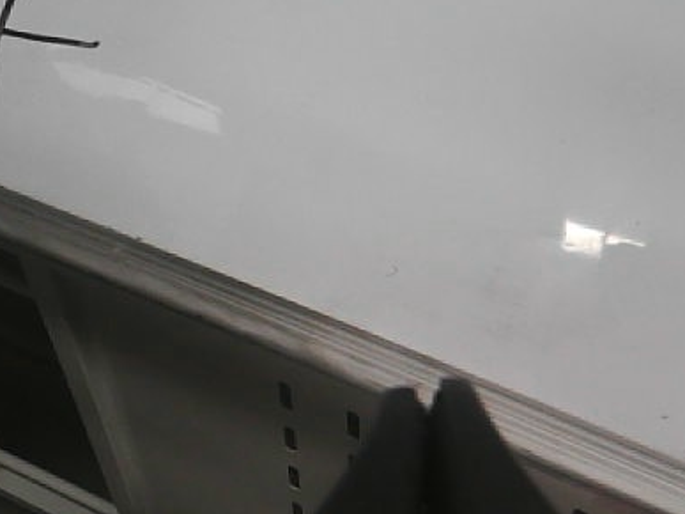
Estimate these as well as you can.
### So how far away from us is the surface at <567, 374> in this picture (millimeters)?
It's about 298 millimeters away.

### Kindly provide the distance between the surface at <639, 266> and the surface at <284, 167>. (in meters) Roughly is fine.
The distance is about 0.14 meters.

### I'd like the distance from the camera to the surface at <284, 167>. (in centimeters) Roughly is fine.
The depth is 33 centimeters.

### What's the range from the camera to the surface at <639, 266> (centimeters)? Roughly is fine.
29 centimeters from the camera.

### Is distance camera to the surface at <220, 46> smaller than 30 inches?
yes

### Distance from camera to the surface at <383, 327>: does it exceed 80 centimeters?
no

